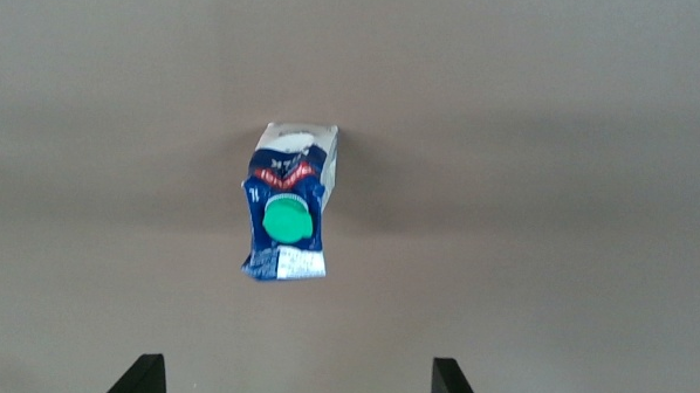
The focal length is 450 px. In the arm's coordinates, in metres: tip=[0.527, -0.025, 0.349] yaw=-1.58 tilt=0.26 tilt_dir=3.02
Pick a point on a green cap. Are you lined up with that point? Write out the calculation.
Green cap: pixel (287, 222)
Spot straight below the gripper: (322, 201)
Gap right in the picture ≈ -0.024 m
Gap up in the picture ≈ -0.011 m
Picture right, in the arm's axes = (cos(yaw), sin(yaw)) = (cos(-1.58), sin(-1.58)) = (-0.009, -1.000)
Picture up, in the arm's axes = (-sin(yaw), cos(yaw)) = (1.000, -0.009)
Move = gap right * picture right + gap up * picture up = -0.024 * (-0.009, -1.000) + (-0.011) * (1.000, -0.009) = (-0.011, 0.024) m
Goal = tip + move = (0.527, -0.025) + (-0.011, 0.024) = (0.516, -0.001) m
Distance to move = sqrt((-0.011)^2 + 0.024^2) = 0.026 m
Lined up (within 0.02 m)? 0.026 >= 0.02, so no
